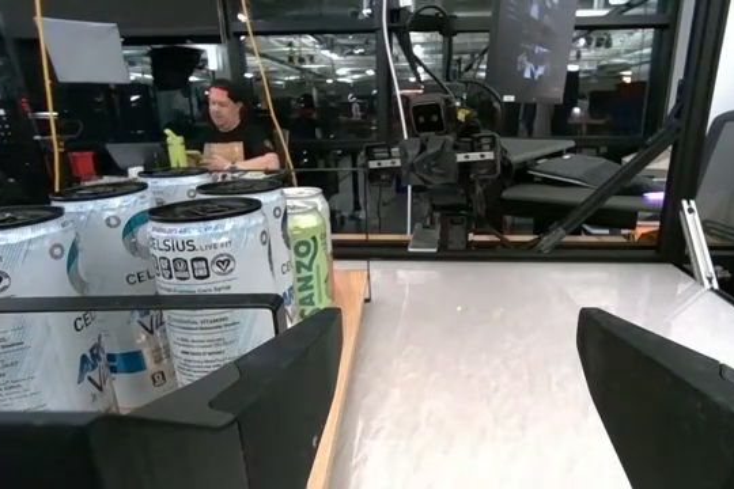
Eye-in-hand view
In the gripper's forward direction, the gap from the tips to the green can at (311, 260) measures 26.5 cm.
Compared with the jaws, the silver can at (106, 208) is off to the left.
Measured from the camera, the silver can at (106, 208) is 27.1 cm away.
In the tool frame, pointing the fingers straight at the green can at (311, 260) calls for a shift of 10.4 cm left and 8.6 cm down.
